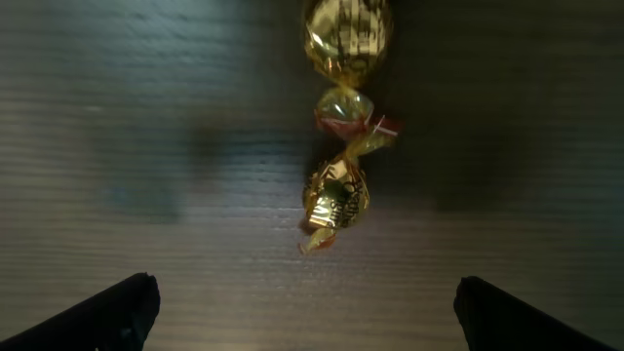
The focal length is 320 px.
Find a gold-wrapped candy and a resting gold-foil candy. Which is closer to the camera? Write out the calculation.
Gold-wrapped candy: at (336, 191), depth: about 10.1 cm
Resting gold-foil candy: at (347, 23), depth: about 7.7 cm
Depths: 7.7 < 10.1
Answer: resting gold-foil candy
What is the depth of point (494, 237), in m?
0.132
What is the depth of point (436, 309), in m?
0.153
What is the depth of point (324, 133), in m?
0.104
